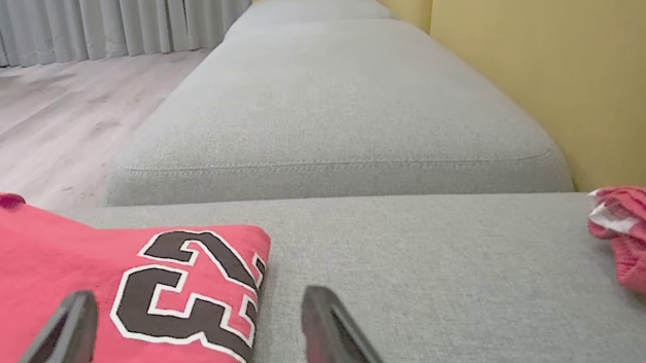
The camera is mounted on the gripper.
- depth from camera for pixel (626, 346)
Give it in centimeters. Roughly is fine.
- Depth: 25 centimeters.
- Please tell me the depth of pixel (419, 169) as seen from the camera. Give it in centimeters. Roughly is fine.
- The camera is 60 centimeters from pixel (419, 169).
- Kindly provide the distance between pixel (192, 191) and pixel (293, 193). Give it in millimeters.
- Roughly 117 millimeters.
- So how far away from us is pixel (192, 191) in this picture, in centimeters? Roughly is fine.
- Depth: 59 centimeters.
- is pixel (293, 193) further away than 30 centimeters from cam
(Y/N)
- Y
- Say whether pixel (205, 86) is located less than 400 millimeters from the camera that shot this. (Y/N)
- N
